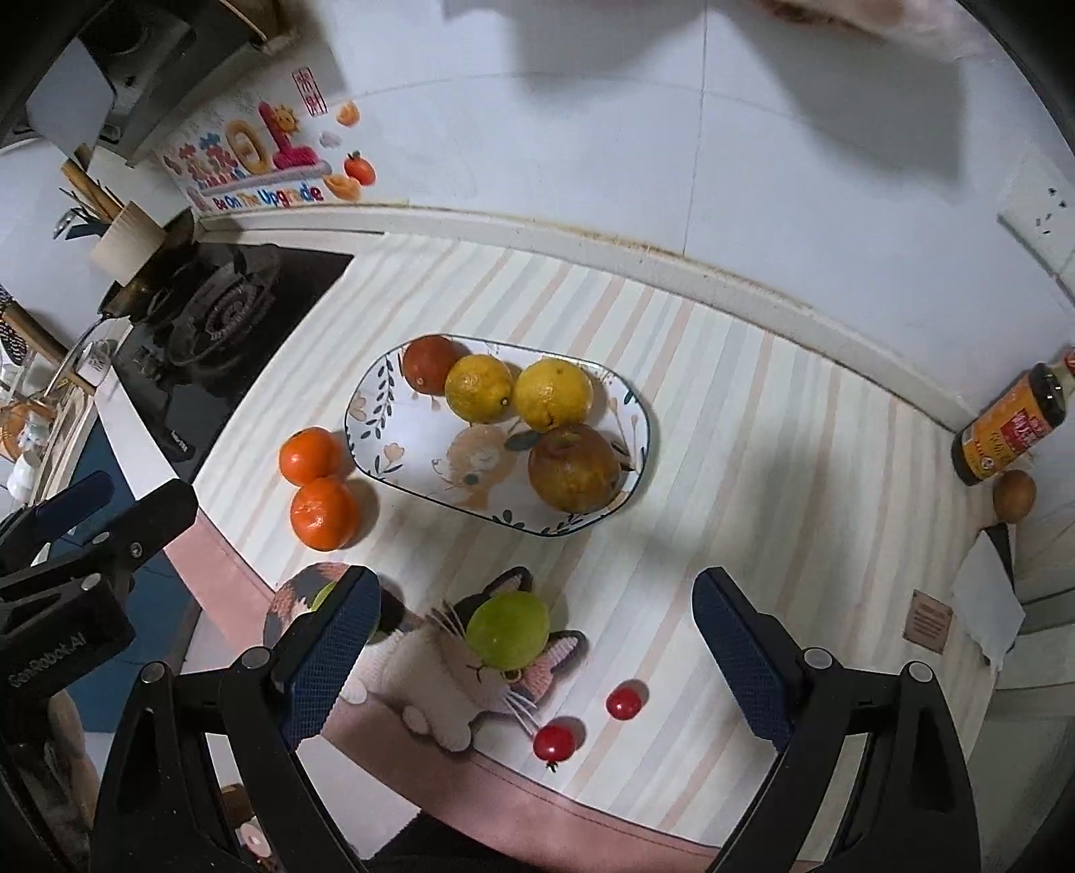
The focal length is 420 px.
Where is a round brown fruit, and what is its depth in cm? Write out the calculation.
Pixel: (572, 465)
Opposite edges: (548, 432), (599, 508)
Size in pixels = √((599 - 548)² + (508 - 432)²) = 92 px
Actual size ≈ 6.5 cm
Depth = focal length × actual size / size in pixels = 420 × 6.5 / 92 = 29.7 cm
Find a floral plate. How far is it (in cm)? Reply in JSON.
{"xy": [404, 438], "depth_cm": 37.5}
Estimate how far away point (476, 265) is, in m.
0.47
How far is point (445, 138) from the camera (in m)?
0.35
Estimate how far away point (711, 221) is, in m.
0.32
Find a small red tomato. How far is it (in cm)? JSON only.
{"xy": [554, 744], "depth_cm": 24.1}
